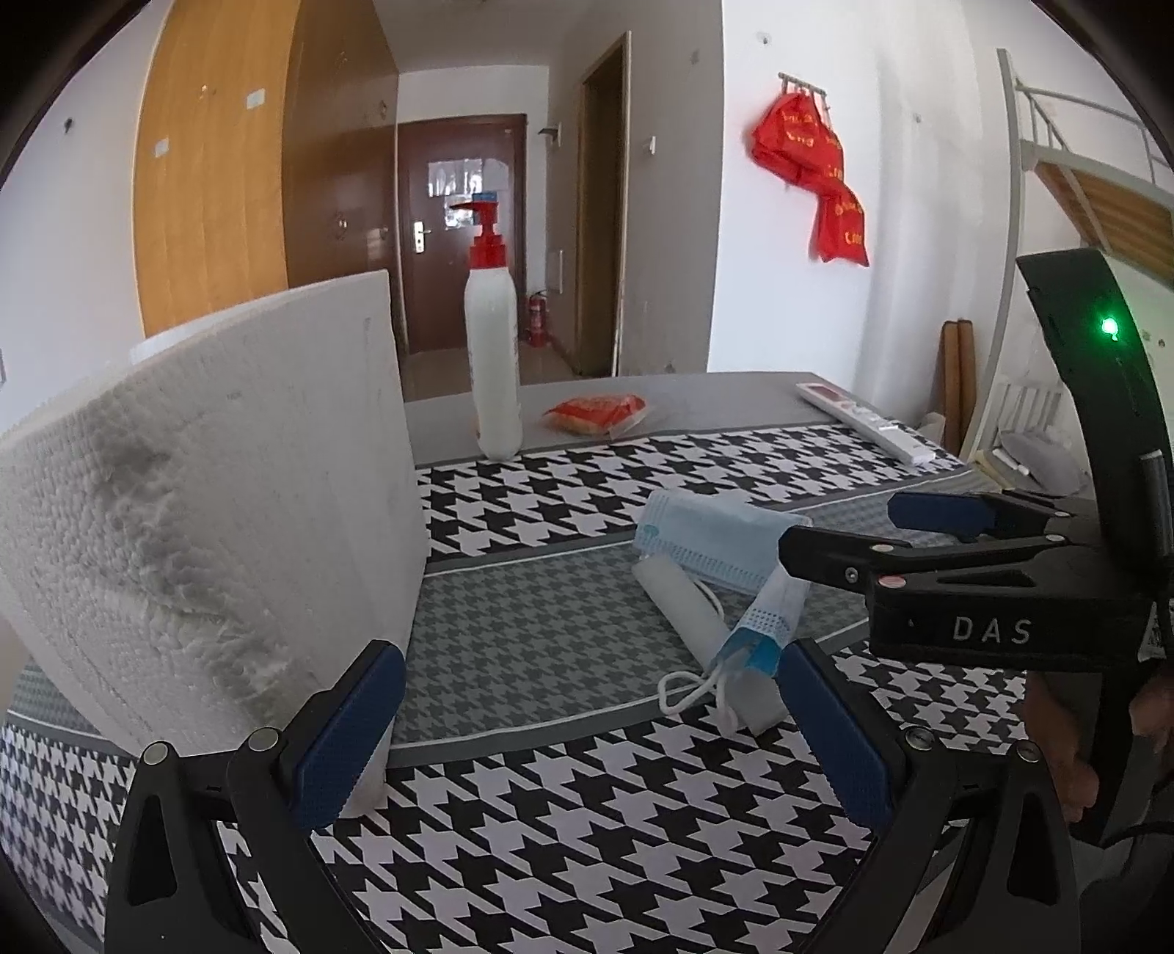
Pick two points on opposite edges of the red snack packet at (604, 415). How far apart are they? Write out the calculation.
Actual size ≈ 8.2 cm
Edges: (546, 418), (639, 414)
Apparent size = √((639 − 546)² + (418 − 414)²) = 93 px
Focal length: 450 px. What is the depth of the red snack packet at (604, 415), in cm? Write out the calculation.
Depth = focal length × actual size ÷ apparent size = 450 × 8.2 ÷ 93 = 39.7 cm
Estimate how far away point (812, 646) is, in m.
0.096
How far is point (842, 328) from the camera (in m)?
1.408
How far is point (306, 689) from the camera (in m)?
0.098
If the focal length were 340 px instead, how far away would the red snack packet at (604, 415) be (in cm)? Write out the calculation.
Depth = focal length × actual size ÷ apparent size = 340 × 8.2 ÷ 93 = 30.0 cm
